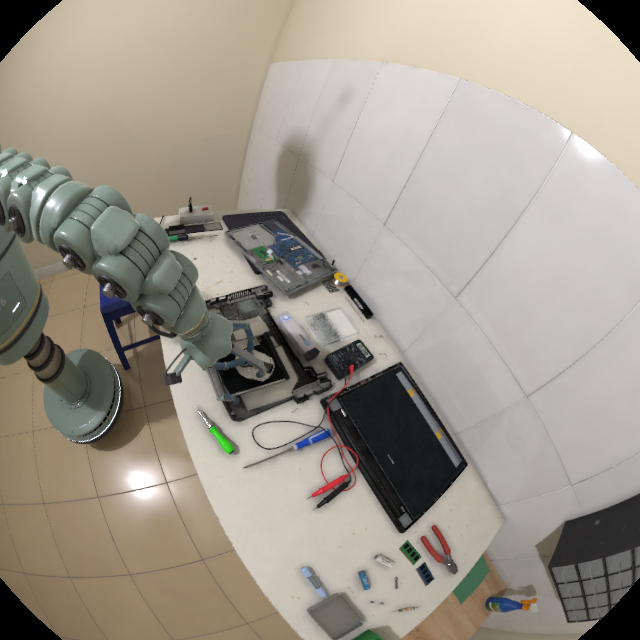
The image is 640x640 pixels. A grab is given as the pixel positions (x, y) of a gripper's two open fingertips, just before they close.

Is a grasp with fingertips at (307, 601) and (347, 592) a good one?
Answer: No

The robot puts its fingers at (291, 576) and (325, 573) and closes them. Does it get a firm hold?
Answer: Yes

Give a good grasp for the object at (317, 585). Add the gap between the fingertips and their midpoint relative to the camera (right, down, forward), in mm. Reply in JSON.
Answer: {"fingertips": [[304, 590], [327, 580]], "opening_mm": 50, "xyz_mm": [-8, 501, 273]}

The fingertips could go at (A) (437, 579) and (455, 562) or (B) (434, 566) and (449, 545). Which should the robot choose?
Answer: B

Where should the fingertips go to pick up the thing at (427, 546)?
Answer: [[429, 565], [450, 540]]

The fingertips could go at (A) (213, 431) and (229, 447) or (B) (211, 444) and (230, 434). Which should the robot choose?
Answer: B

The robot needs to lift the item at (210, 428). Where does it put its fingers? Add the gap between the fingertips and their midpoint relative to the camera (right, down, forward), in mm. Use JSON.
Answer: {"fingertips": [[200, 437], [232, 431]], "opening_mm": 68, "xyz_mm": [-204, 226, 423]}

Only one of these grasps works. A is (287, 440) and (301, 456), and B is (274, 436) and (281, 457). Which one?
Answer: A

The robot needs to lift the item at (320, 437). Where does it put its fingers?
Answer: [[298, 433], [310, 453]]

